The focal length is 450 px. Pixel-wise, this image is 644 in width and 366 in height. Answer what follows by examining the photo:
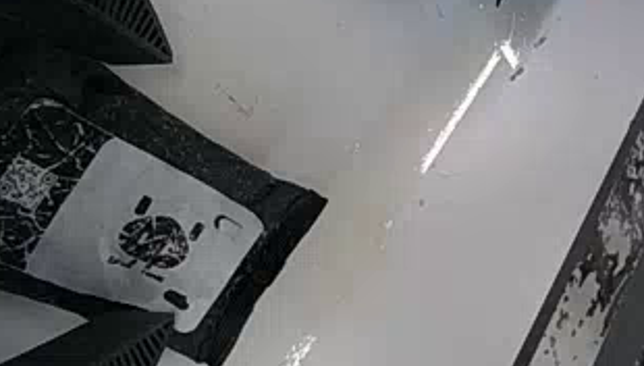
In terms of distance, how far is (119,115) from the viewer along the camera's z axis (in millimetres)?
166

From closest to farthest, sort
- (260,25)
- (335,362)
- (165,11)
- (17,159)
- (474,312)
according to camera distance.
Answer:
(17,159)
(165,11)
(260,25)
(335,362)
(474,312)

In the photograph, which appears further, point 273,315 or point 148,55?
point 273,315

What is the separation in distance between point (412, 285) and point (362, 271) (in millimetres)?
40

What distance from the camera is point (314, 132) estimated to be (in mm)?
232

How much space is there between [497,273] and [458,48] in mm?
155

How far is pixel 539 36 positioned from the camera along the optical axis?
0.32 m

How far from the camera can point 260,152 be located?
21.7 centimetres

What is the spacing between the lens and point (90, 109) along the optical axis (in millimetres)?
161

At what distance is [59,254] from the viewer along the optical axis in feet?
0.52

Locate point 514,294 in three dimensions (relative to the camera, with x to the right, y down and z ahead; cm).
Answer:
(13.9, 8.0, 32.0)

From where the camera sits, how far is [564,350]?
1.68m

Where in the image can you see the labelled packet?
(165, 236)

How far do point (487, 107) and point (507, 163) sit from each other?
4.4 centimetres

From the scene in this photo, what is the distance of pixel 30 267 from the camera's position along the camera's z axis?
155 mm

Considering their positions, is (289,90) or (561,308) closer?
(289,90)

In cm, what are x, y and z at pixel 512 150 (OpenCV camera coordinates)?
(13.3, -2.3, 31.1)

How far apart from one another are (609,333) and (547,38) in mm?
1982
